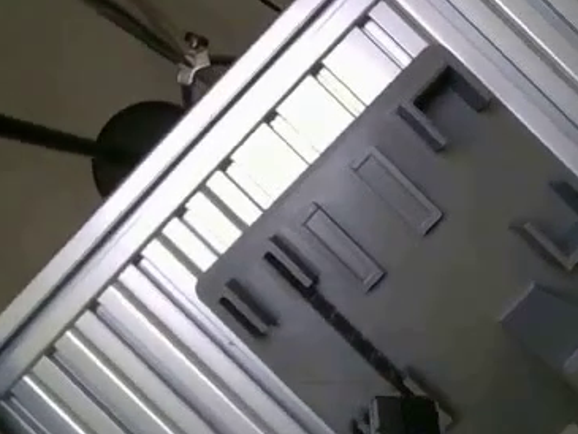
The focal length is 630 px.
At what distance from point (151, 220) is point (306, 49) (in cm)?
13.9

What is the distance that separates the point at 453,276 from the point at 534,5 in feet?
0.548

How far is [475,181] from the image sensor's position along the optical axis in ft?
1.169

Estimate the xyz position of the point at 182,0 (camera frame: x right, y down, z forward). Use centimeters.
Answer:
(-19.4, -40.1, 119.1)

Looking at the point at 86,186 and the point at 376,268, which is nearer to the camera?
the point at 376,268

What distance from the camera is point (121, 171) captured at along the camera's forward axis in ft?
3.939

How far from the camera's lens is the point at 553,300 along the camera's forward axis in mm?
312

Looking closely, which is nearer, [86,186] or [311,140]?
[311,140]

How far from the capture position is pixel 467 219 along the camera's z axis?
0.357 m

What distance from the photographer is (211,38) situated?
1.182 meters

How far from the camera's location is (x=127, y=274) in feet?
1.289

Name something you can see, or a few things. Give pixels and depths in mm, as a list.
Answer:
- tray (366, 239): 364 mm

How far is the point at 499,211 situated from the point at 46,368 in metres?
0.292

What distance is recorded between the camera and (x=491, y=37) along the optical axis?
361 mm

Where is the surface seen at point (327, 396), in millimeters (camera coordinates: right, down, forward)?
(23, 107, 369)

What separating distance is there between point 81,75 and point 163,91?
6.33 inches

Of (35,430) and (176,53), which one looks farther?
(176,53)

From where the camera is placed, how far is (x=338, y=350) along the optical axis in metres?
0.368
